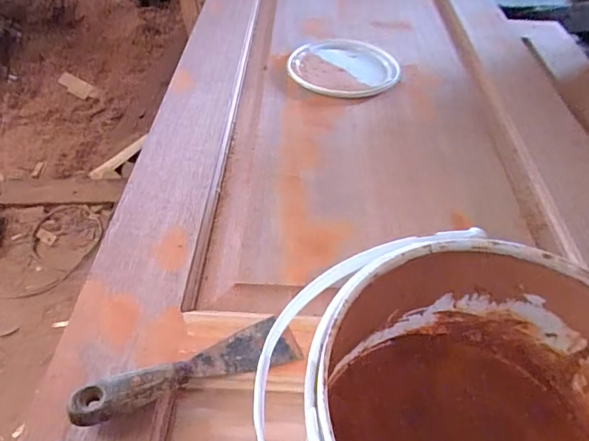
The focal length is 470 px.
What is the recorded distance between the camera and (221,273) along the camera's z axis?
489 mm

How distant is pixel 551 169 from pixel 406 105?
221mm

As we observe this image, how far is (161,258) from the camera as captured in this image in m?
0.481

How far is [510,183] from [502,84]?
24.8cm

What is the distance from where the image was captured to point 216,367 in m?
0.392

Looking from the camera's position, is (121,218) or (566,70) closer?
(121,218)

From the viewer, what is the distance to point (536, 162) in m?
0.629

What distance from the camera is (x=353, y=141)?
64.5 cm

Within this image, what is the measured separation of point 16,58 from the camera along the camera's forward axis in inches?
93.38

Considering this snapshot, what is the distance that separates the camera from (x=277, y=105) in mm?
702

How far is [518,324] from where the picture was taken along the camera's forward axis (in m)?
0.301

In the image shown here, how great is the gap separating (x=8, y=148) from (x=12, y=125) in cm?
13.2

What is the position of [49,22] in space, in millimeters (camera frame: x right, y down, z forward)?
(-1296, -1050, 2486)

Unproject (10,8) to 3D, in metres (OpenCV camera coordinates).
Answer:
(-1.446, -1.081, 2.392)

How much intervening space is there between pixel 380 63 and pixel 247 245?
0.442 m

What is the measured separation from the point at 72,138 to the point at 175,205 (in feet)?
6.452

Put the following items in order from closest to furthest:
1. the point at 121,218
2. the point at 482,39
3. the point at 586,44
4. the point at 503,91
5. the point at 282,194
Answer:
the point at 121,218
the point at 282,194
the point at 503,91
the point at 482,39
the point at 586,44

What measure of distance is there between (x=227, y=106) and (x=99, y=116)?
1772mm

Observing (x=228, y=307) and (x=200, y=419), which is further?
(x=228, y=307)

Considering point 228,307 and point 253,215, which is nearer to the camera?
point 228,307

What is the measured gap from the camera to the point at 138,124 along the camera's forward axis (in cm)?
219.3

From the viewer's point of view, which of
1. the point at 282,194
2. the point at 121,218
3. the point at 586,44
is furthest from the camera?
the point at 586,44

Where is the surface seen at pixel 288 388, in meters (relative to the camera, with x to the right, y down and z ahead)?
(-0.005, 0.142, 0.397)
